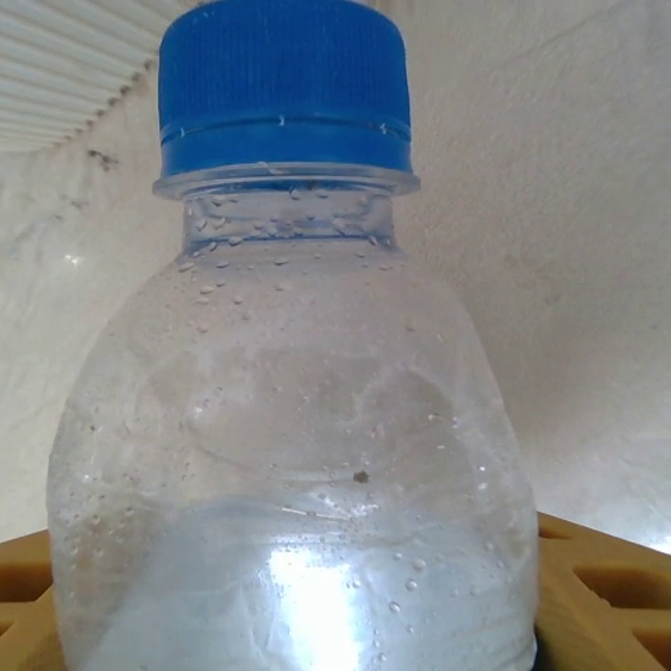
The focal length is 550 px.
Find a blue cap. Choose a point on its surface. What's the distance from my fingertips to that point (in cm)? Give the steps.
Where the fingertips would meet: at (320, 530), depth ≈ 9.4 cm
Blue cap: at (269, 80), depth ≈ 5.4 cm
Ahead = object depth − fingertip depth = 5.4 − 9.4 = -4.0 cm
Right of the fingertips ≈ -0.5 cm
Down from the fingertips ≈ -5.9 cm
Total distance = √(ahead² + right² + down²) = √((-4.0)² + (-0.5)² + (-5.9)²) = 7.1 cm
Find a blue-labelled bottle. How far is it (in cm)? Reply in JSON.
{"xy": [290, 489], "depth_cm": 5.2}
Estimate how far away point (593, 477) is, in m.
0.13
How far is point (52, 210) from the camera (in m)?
0.17
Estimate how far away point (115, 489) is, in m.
0.05
